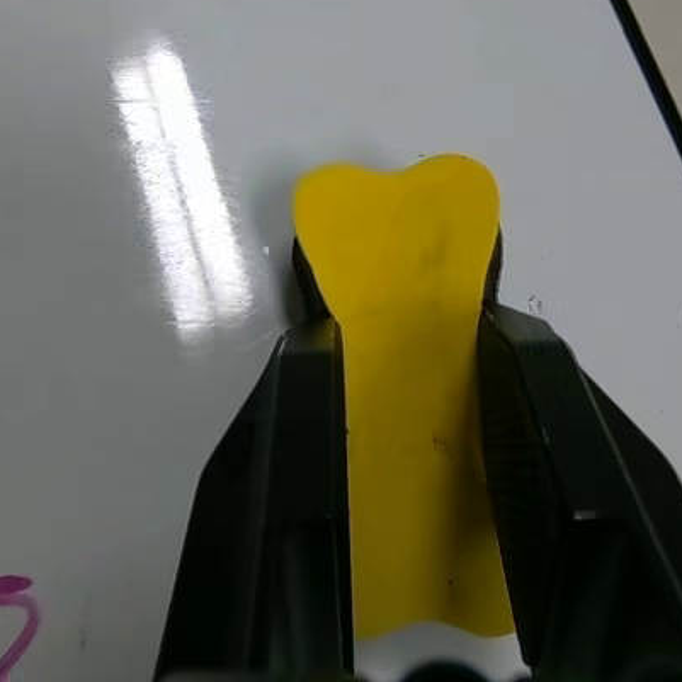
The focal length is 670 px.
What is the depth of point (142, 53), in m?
0.117
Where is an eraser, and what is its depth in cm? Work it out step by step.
Location: (405, 359)
Edge pixels: (390, 170), (456, 626)
Size in pixels = √((456 - 390)² + (626 - 170)²) = 461 px
Actual size ≈ 6.5 cm
Distance = focal length · actual size / size in pixels = 670 · 6.5 / 461 = 9.4 cm
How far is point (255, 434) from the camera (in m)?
0.072
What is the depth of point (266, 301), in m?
0.113
